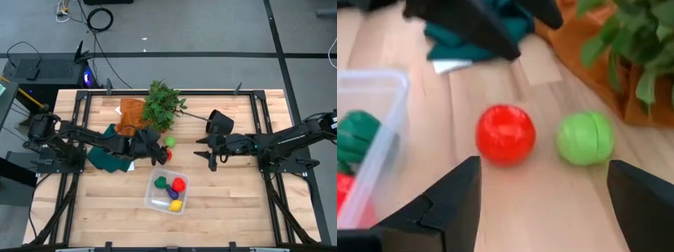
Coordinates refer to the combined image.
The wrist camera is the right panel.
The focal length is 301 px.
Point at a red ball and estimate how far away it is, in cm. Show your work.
Location: (505, 134)
Opposite edges: (506, 104), (506, 166)
Span in the image = 166 - 104 = 62 px
Physical span ≈ 5.4 cm
Depth = focal length * physical span / span in the image = 301 * 5.4 / 62 = 26.2 cm
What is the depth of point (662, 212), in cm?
7.7
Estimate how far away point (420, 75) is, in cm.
38.3
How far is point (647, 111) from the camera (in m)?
0.281
